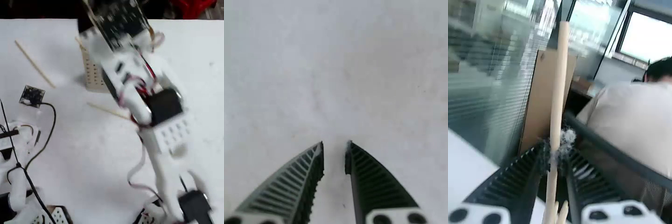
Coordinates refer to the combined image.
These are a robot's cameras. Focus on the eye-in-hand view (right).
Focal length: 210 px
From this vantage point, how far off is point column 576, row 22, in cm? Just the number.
146.5
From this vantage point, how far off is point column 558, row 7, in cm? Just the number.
122.8
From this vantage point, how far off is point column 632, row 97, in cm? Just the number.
73.9
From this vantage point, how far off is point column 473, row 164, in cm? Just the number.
56.4
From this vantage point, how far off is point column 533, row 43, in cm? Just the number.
118.6
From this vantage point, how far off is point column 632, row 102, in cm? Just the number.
72.8
